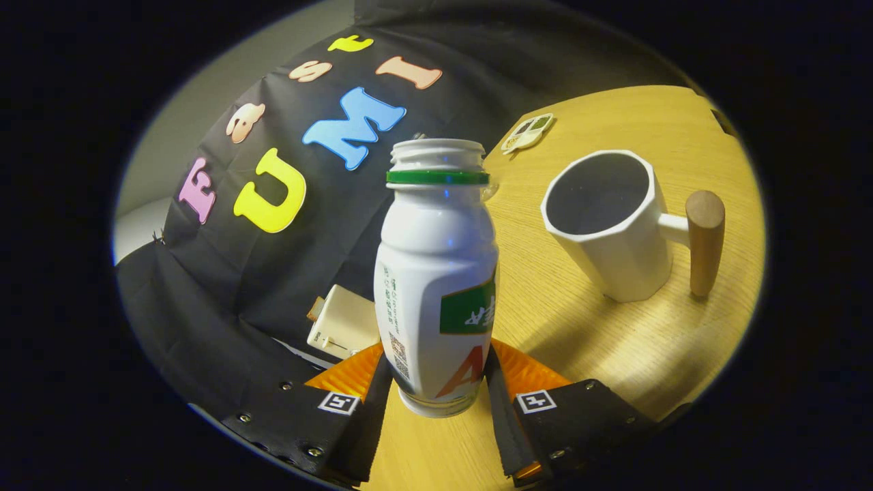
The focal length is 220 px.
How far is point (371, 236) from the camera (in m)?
0.739
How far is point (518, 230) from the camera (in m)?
0.336
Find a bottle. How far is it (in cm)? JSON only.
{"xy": [434, 278], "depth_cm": 7.5}
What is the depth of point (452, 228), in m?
0.074
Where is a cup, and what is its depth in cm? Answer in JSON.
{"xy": [616, 178], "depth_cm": 12.0}
